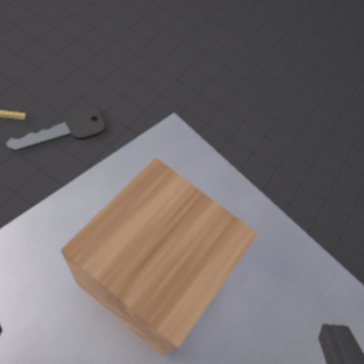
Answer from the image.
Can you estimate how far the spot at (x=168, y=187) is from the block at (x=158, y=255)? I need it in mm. About 27 millimetres
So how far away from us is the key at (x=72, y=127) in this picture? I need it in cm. About 20.4 centimetres
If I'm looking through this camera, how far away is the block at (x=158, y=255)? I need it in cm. About 12.4 centimetres
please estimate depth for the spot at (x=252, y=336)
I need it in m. About 0.164 metres
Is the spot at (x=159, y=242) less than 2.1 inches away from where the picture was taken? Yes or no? No
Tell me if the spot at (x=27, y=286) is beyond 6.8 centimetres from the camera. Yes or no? Yes
